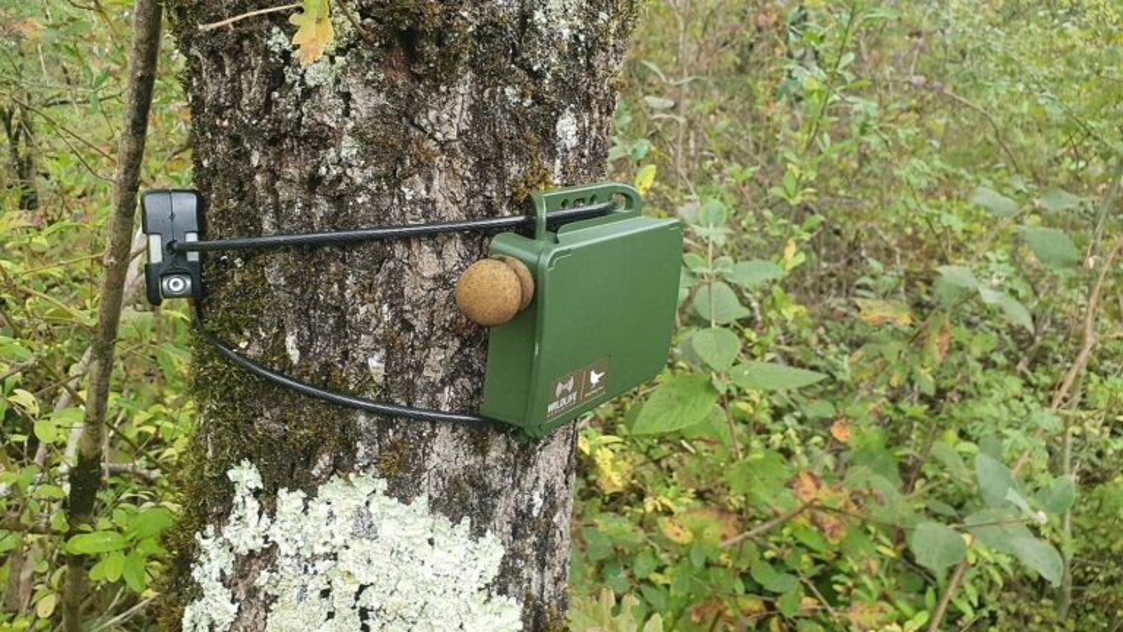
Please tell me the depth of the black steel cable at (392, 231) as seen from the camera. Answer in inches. 27.3 in
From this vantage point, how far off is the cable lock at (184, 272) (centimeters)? 72.8 cm
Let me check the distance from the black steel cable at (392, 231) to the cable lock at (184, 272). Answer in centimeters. 15.0 cm
